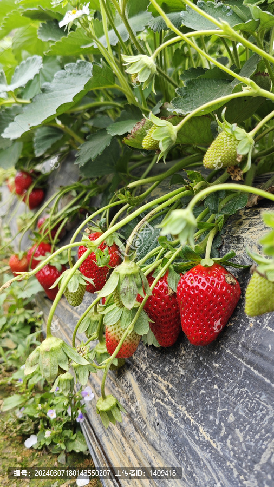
Question: The green strawberry leaf seen at x=200, y=95 to the point at x=202, y=278, how far?
(A) 6 cm
(B) 3 cm
(C) 23 cm
(D) 12 cm
Answer: (D)

Question: which is deeper the red ripe strawberry seen at x=206, y=301 or the green strawberry leaf seen at x=200, y=95
(A) the red ripe strawberry
(B) the green strawberry leaf
Answer: (B)

Question: Quick one: depth of the strawberry calyx seen at x=204, y=262?
(A) 26 cm
(B) 14 cm
Answer: (A)

Question: Check whether the distance from the camera to the green unripe strawberry seen at x=221, y=152 is below 50 cm.
(A) Yes
(B) No
Answer: (A)

Question: Does the point at x=57, y=86 appear deeper in the image than the point at x=202, y=278?
(A) No
(B) Yes
Answer: (B)

